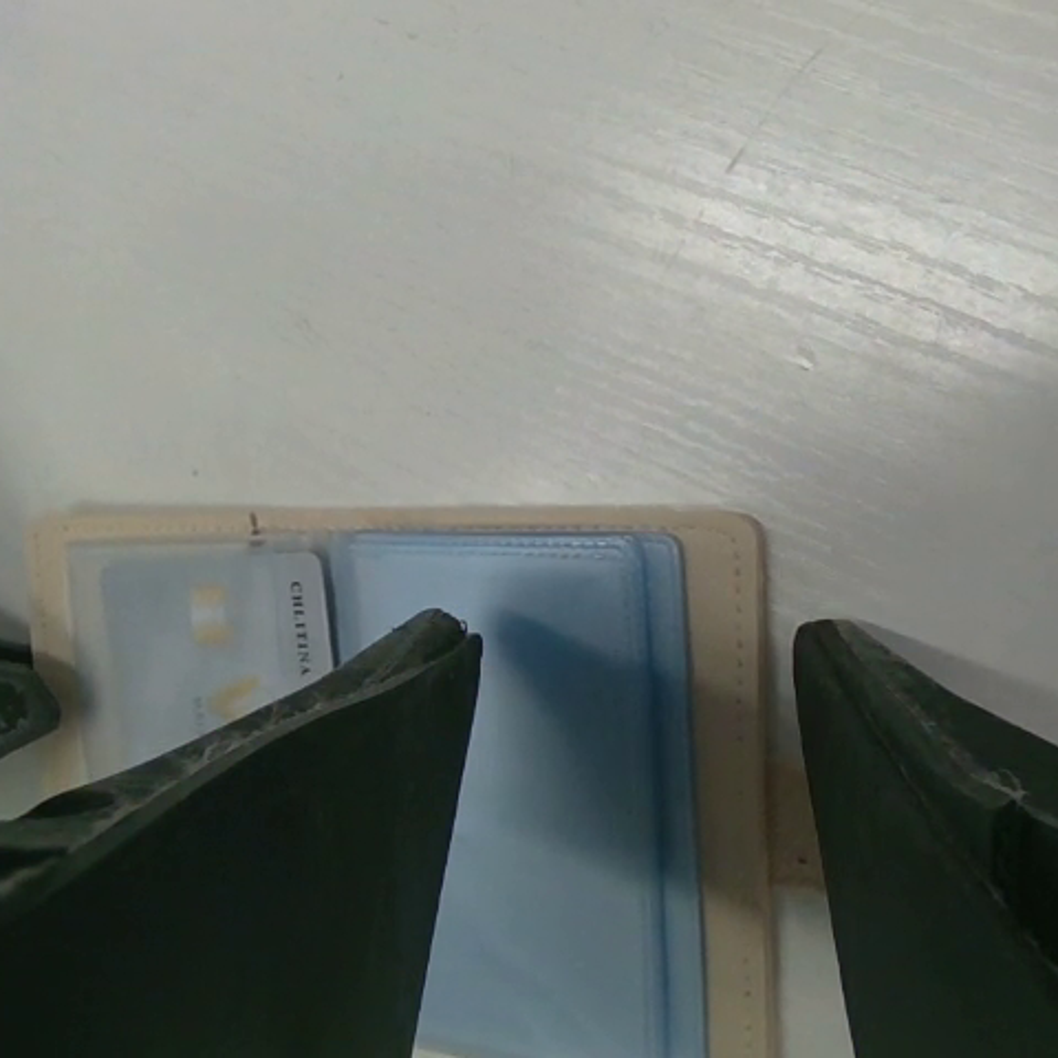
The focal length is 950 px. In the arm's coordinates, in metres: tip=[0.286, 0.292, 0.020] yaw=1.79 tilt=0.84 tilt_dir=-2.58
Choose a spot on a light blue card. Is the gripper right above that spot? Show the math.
Light blue card: at (199, 638)
Where the gripper would land: (662, 625)
Error right in the picture ≈ -0.103 m
Error up in the picture ≈ -0.010 m
Picture right, in the arm's axes = (cos(yaw), sin(yaw)) = (cos(1.79), sin(1.79)) = (-0.217, 0.976)
Picture up, in the arm's axes = (-sin(yaw), cos(yaw)) = (-0.976, -0.217)
Move = error right × picture right + error up × picture up = -0.103 × (-0.217, 0.976) + (-0.010) × (-0.976, -0.217) = (0.032, -0.098) m
New position = tip + move = (0.286, 0.292) + (0.032, -0.098) = (0.318, 0.194) m
Length of the move = √(0.032² + (-0.098)²) = 0.103 m
Lined up (within 0.02 m)? 0.103 ≥ 0.02, so no
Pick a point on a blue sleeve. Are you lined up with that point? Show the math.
Blue sleeve: at (569, 728)
Where the gripper would land: (662, 625)
Error right in the picture ≈ -0.017 m
Error up in the picture ≈ -0.020 m
Picture right, in the arm's axes = (cos(yaw), sin(yaw)) = (cos(1.79), sin(1.79)) = (-0.217, 0.976)
Picture up, in the arm's axes = (-sin(yaw), cos(yaw)) = (-0.976, -0.217)
Move = error right × picture right + error up × picture up = -0.017 × (-0.217, 0.976) + (-0.020) × (-0.976, -0.217) = (0.023, -0.012) m
New position = tip + move = (0.286, 0.292) + (0.023, -0.012) = (0.309, 0.280) m
Length of the move = √(0.023² + (-0.012)²) = 0.026 m
Lined up (within 0.02 m)? 0.026 ≥ 0.02, so no
